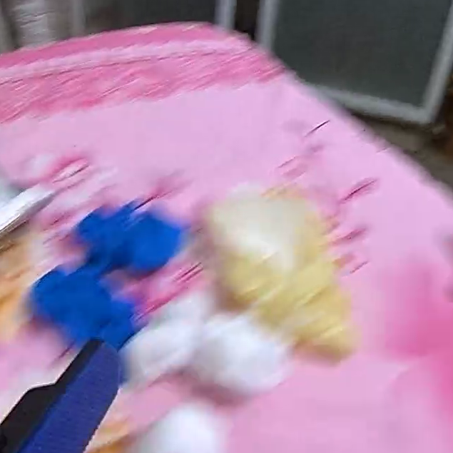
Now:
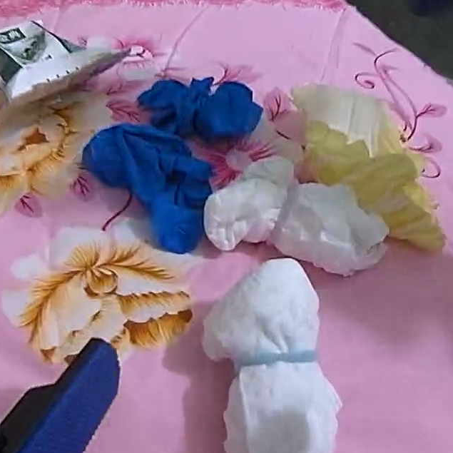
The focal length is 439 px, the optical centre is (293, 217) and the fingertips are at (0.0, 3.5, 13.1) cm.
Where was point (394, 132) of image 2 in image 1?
[313, 232]
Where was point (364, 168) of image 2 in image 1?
[271, 290]
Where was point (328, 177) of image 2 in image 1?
[240, 301]
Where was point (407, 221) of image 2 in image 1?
[320, 331]
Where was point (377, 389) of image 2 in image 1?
out of view
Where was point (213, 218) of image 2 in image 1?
[133, 363]
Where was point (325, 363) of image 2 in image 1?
out of view
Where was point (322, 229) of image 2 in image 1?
[230, 361]
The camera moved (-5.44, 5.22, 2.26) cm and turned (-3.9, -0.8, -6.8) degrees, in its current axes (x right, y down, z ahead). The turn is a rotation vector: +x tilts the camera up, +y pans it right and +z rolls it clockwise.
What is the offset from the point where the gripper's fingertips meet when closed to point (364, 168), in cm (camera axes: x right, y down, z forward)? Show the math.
In image 1: (271, 290)
Lens distortion: small
Without the rotation = (271, 290) rotated by (3.9, 0.8, 6.8) degrees = (271, 257)
Disparity in x = 271 − 364 = -93 px
Pixels from centre = 271 − 293 = -22 px
Depth = (focal length × move right − pixels from centre × move ahead) / disparity = (439 × (-5.44) − (-22) × 2.26) / (-93) = (-2388.16 − (-49.72)) / (-93) = -2338.44 / (-93) = 25.1 cm
Right of the camera = (x − centre x) × depth / focal length = (364 − 293) × 25.1 / 439 = 4.1 cm
Down from the camera = (y − centre y) × depth / focal length = (168 − 217) × 25.1 / 439 = -2.8 cm
From the fingertips = (right, down, depth) − fingertips = (4.1, -2.8, 25.1) − (0.0, 3.5, 13.1) = (4.1, -6.3, 12.0) cm
Is that point where the fingertips would close? no
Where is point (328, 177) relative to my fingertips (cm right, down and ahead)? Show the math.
In image 1: (240, 301)
Lens distortion: small
Without the rotation = (240, 301) rotated by (3.9, 0.8, 6.8) degrees = (239, 264)
Disparity in x = 239 − 328 = -89 px
Pixels from centre = 239 − 293 = -54 px
Depth = (focal length × move right − pixels from centre × move ahead) / disparity = (439 × (-5.44) − (-54) × 2.26) / (-89) = (-2388.16 − (-122.04)) / (-89) = -2266.12 / (-89) = 25.5 cm
Right of the camera = (x − centre x) × depth / focal length = (328 − 293) × 25.5 / 439 = 2.0 cm
Down from the camera = (y − centre y) × depth / focal length = (177 − 217) × 25.5 / 439 = -2.3 cm
From the fingertips = (right, down, depth) − fingertips = (2.0, -2.3, 25.5) − (0.0, 3.5, 13.1) = (2.0, -5.8, 12.4) cm
Is that point where the fingertips would close? no
